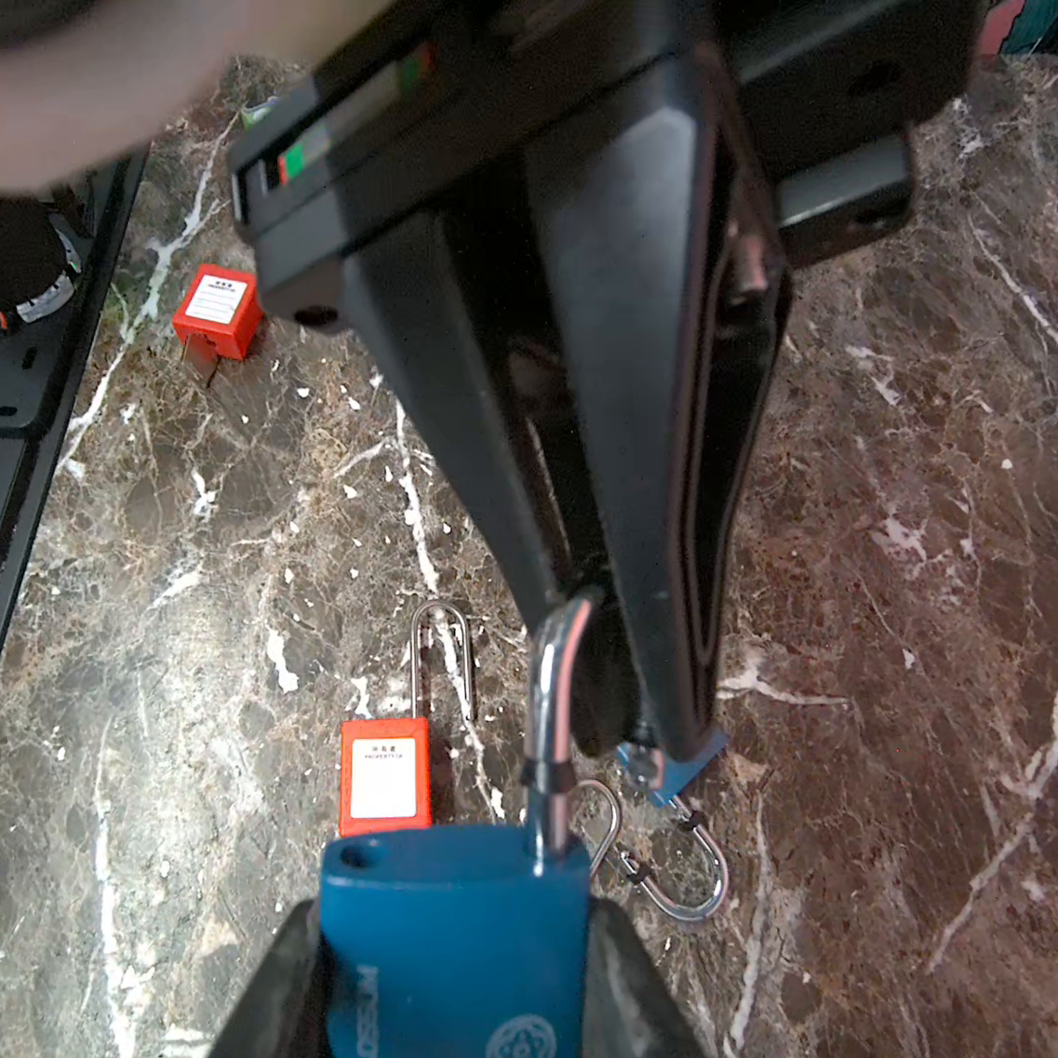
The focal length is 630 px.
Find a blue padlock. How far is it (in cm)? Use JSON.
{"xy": [451, 909], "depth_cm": 8.2}
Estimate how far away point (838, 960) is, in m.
0.26
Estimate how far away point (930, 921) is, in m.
0.27
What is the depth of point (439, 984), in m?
0.08
